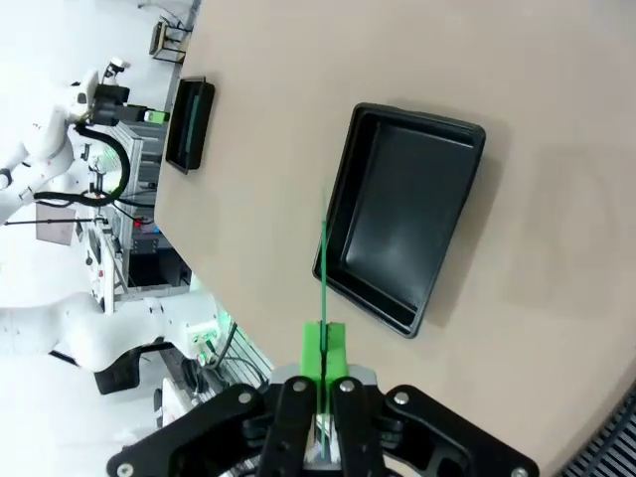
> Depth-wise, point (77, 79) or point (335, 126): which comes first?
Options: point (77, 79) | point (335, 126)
point (335, 126)
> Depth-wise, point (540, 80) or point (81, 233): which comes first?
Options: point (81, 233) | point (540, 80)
point (540, 80)
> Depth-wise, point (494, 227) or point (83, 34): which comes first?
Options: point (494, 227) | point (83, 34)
point (494, 227)
